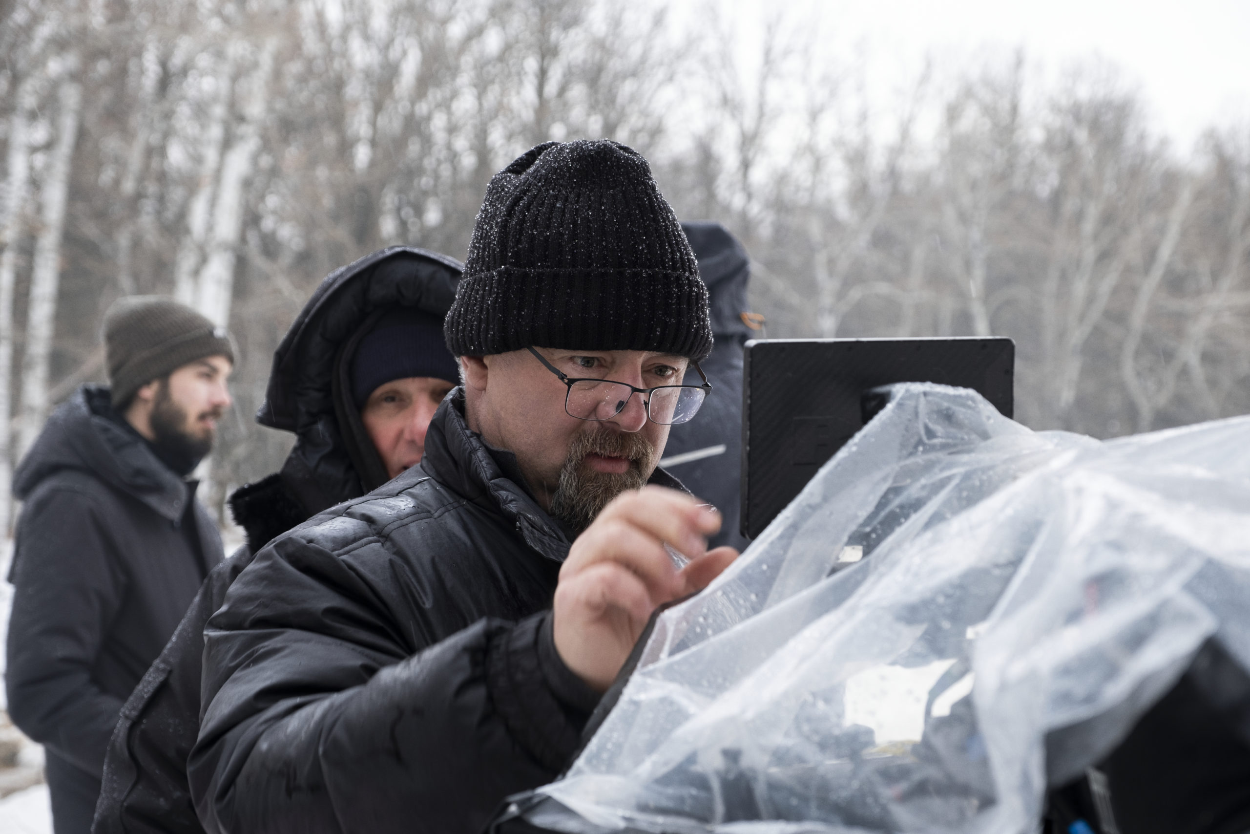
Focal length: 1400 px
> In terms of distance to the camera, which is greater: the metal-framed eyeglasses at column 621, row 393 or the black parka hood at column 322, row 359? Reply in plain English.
Seen from the camera, of the metal-framed eyeglasses at column 621, row 393 and the black parka hood at column 322, row 359 the further one is the black parka hood.
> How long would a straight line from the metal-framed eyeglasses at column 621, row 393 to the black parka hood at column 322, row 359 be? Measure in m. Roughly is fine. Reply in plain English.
In the real scene, the metal-framed eyeglasses at column 621, row 393 and the black parka hood at column 322, row 359 are separated by 0.5 m, point to point.
